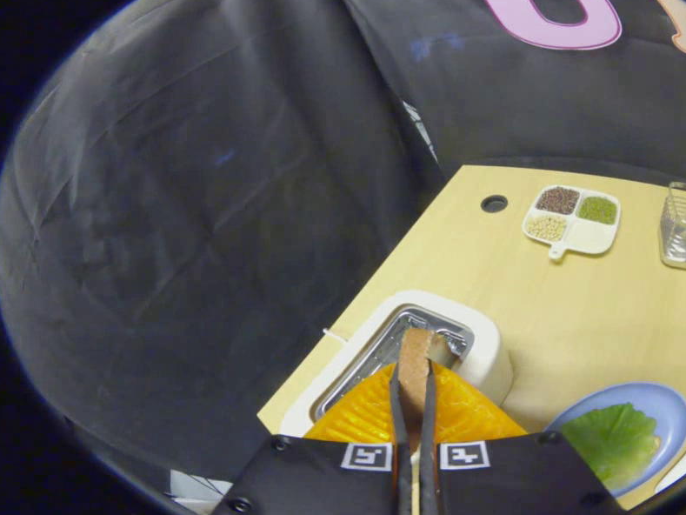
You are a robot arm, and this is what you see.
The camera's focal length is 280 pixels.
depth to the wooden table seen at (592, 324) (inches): 9.7
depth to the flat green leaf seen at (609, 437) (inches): 4.9
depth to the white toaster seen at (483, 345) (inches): 6.6
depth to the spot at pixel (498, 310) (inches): 13.5
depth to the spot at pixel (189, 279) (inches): 22.7
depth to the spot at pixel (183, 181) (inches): 20.0
